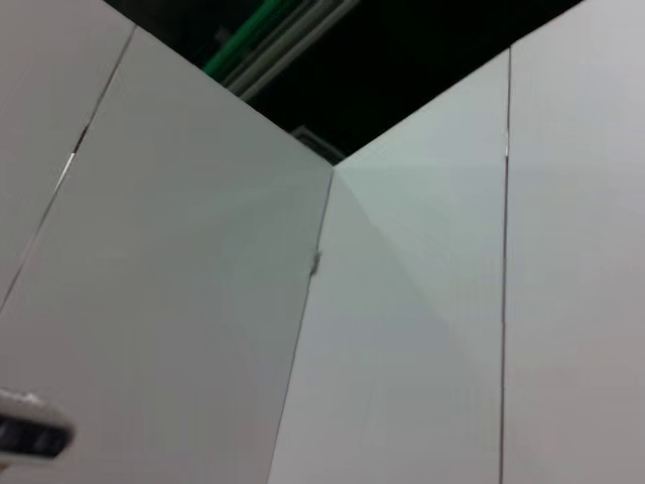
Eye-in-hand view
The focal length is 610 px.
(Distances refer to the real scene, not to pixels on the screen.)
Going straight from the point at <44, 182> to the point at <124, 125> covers 14.0 centimetres.
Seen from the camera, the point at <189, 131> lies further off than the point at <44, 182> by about 16.4 centimetres.
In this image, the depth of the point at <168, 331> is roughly 77.9 centimetres.
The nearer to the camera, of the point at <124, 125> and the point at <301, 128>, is the point at <124, 125>.
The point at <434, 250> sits 75.4 centimetres from the camera.
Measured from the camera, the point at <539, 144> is 68.8 centimetres away.
